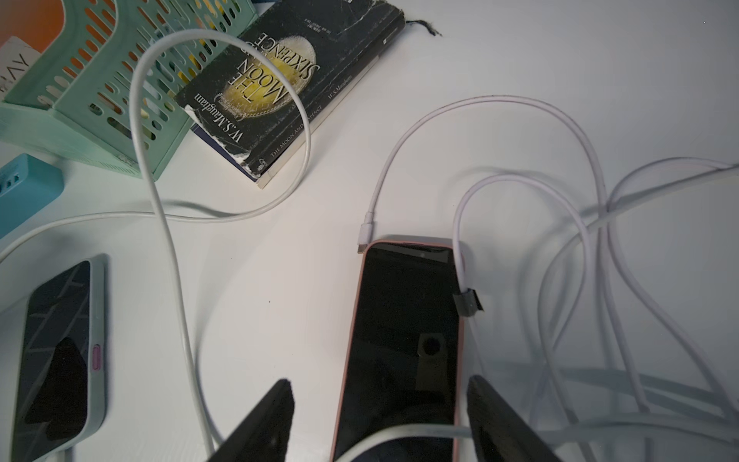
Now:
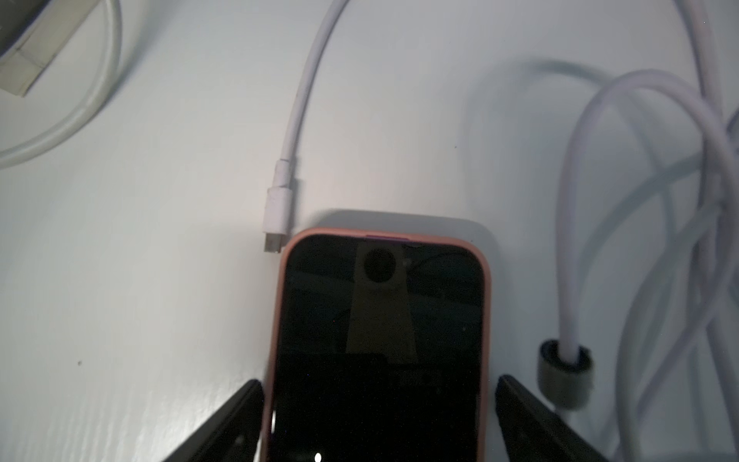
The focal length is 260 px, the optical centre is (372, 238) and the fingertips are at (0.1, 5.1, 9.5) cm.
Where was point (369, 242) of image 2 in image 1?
[405, 246]
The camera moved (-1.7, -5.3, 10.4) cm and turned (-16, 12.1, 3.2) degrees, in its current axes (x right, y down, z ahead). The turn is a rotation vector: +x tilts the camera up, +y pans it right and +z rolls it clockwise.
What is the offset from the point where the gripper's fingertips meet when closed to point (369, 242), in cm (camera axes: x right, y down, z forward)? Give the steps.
In image 1: (405, 246)
Lens distortion: small
With the camera's turn undone = (405, 246) rotated by (16, -12.1, -3.2) degrees = (348, 172)
Shift in y = 172 − 242 = -70 px
Pixels from centre = 172 − 238 = -66 px
Depth = (focal length × move down − pixels from centre × move ahead) ÷ shift = (260 × (-5.3) − (-66) × 10.4) ÷ (-70) = (-1378 − (-686.4)) ÷ (-70) = -691.6 ÷ (-70) = 9.9 cm
Right of the camera = (x − centre x) × depth ÷ focal length = (369 − 372) × 9.9 ÷ 260 = -0.1 cm
Down from the camera = (y − centre y) × depth ÷ focal length = (242 − 238) × 9.9 ÷ 260 = 0.2 cm
From the fingertips = (right, down, depth) − fingertips = (-0.1, 0.2, 9.9) − (0.1, 5.1, 9.5) = (-0.2, -4.9, 0.4) cm
If I closed now, would that point be between the fingertips? no
